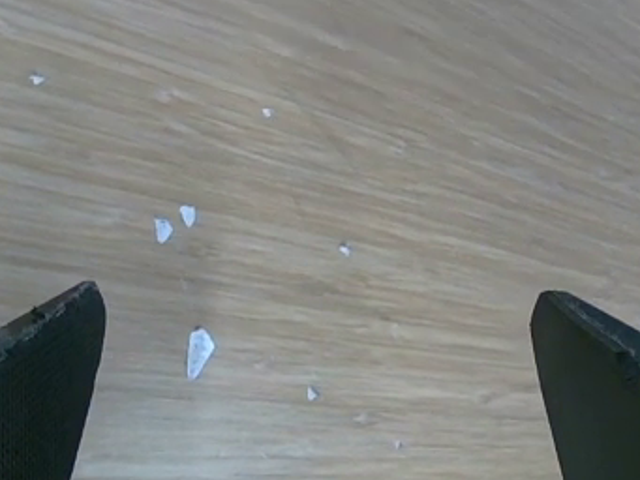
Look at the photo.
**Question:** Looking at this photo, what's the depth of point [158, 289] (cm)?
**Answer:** In this image, the depth of point [158, 289] is roughly 23.6cm.

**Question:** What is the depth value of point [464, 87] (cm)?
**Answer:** From the lens, point [464, 87] is about 33.5cm away.

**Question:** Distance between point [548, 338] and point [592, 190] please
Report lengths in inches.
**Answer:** The real-world distance between point [548, 338] and point [592, 190] is approximately 10.6in.

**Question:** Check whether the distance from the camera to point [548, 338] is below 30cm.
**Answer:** yes

